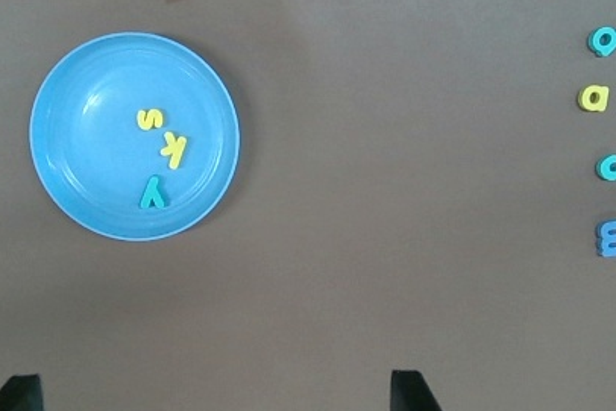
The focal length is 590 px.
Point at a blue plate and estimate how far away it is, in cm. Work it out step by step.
Location: (97, 138)
Opposite edges: (135, 32), (135, 240)
Size in the image = 240 - 32 = 208 px
Actual size ~ 19.8 cm
Depth = focal length * actual size / size in the image = 590 * 19.8 / 208 = 56.2 cm
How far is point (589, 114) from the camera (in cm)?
57.3
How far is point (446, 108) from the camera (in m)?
0.573
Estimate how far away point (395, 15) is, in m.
0.559
